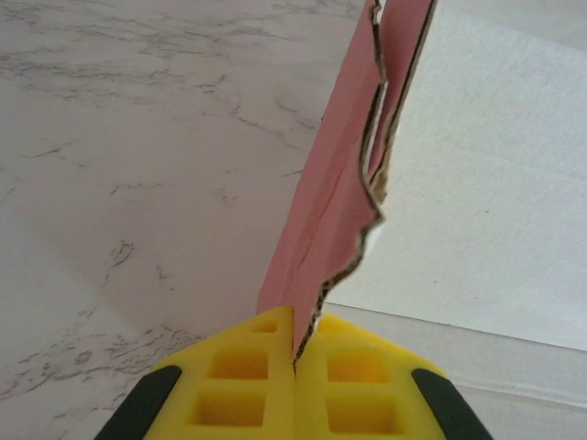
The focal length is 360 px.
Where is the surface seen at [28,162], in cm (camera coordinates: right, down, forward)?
(-12.7, -2.7, 17.1)

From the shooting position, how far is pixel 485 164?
0.354 ft

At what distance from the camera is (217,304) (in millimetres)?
153

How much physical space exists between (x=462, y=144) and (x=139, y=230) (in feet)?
0.450

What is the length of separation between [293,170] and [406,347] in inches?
4.54

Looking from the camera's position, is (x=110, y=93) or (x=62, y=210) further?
(x=110, y=93)

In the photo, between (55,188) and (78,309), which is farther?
(55,188)

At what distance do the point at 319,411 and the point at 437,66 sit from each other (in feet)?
0.269

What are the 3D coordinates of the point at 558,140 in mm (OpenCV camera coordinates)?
(75, -22, 100)

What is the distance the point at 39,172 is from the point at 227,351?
154 mm

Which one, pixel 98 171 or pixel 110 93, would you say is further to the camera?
pixel 110 93

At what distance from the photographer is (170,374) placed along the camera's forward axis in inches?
2.44

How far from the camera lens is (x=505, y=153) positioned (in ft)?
0.343

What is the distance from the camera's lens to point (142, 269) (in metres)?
0.154

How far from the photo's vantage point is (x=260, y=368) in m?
0.071

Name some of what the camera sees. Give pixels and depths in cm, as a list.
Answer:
- box [486, 202]: 11.8 cm

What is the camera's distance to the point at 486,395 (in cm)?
15.7

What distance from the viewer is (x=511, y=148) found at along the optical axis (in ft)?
0.338
